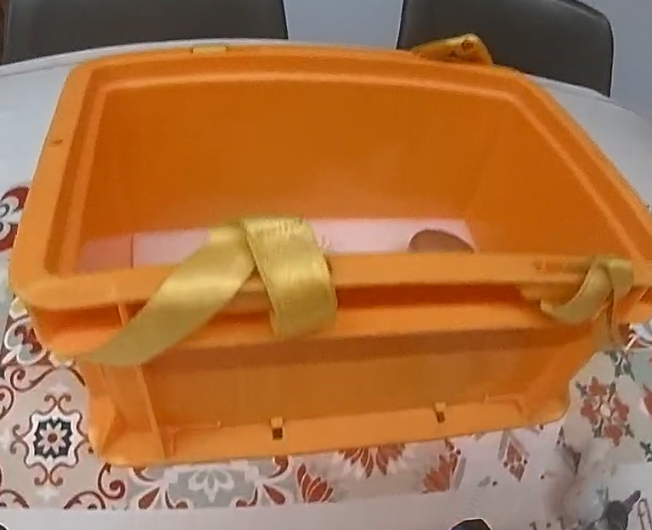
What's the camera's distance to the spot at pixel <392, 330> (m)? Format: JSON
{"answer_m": 0.195}

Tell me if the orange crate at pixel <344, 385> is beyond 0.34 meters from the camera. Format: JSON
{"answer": false}

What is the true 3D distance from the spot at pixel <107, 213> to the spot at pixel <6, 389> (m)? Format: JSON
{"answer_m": 0.130}

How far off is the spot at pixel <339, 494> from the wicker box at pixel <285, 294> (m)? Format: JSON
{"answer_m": null}

